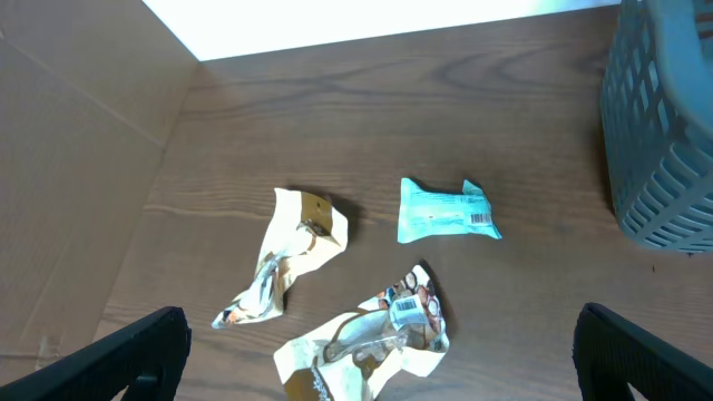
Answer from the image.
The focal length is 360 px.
Which 3D move takes the tan packet at (305, 235) to the barcode at (479, 218), stated as camera left/right, up/down and forward/back distances?
a: 8.4 inches to the left, 1.0 inches up, 1.9 inches back
b: 8.4 inches to the left, 1.0 inches down, 1.9 inches back
c: 8.4 inches to the right, 1.0 inches up, 1.9 inches back
d: 8.4 inches to the right, 1.0 inches down, 1.9 inches back
Answer: c
Could you check if the tan packet at (305, 235) is to the left or right of the teal packet at (437, 213) in this image?
a: left
b: right
Answer: a
Say the robot moves its gripper 7.2 inches forward in the direction it's pointing. Would the fingertips end up past where they'd be level with the teal packet at (437, 213)?
a: Yes
b: No
Answer: b
